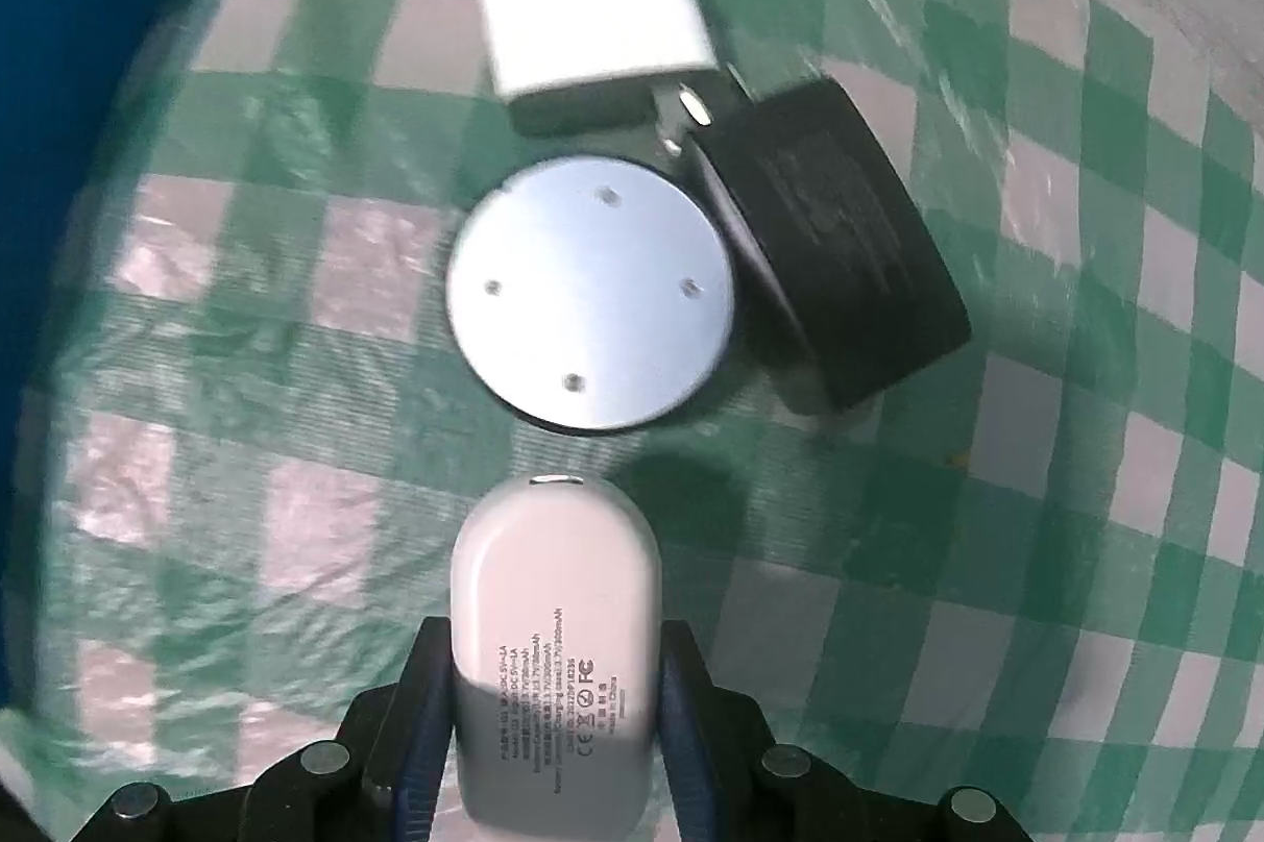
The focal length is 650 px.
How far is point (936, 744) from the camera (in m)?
0.144
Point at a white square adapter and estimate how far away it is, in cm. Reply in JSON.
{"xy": [590, 8], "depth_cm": 11.9}
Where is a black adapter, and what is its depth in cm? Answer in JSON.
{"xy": [835, 248], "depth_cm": 11.1}
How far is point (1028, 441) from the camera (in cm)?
14.0
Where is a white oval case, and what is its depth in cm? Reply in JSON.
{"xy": [554, 649], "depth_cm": 10.3}
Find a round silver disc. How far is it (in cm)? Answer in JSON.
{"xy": [590, 307], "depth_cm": 12.1}
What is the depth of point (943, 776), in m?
0.144
